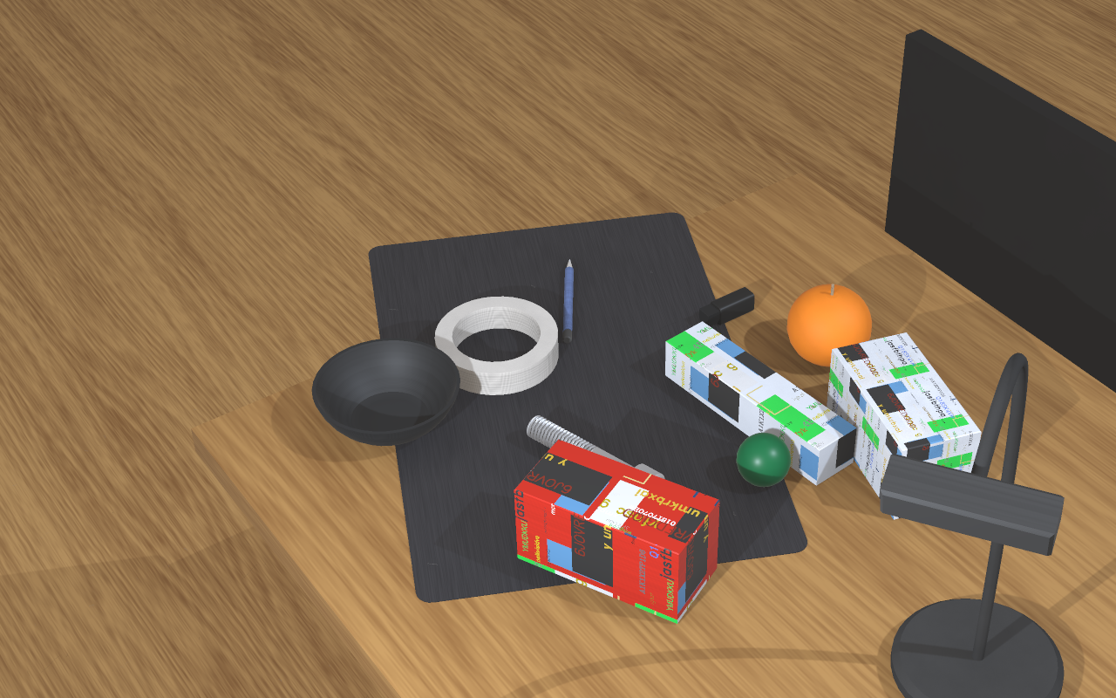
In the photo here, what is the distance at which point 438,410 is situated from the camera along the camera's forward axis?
1.504 meters

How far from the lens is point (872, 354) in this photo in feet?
4.759

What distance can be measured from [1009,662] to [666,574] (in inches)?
9.71

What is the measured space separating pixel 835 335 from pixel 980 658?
1.105 ft

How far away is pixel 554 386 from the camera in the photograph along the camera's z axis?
1542 mm

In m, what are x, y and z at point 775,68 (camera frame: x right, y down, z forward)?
(0.449, -0.578, 3.751)

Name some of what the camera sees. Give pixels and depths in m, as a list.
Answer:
- box (898, 407): 1.400 m

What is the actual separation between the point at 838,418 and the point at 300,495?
0.432 metres

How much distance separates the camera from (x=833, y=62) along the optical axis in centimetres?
376.4

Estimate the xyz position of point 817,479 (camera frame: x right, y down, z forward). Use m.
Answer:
(0.205, 0.103, 1.435)

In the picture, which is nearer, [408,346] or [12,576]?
[408,346]

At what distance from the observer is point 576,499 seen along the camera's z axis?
1330mm

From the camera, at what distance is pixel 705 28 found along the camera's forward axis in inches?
153.06

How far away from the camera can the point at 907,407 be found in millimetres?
1400

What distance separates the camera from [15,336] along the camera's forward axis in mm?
3118

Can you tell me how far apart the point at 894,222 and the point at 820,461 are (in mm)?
558

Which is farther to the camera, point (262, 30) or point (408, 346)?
point (262, 30)

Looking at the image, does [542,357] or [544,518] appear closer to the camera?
[544,518]
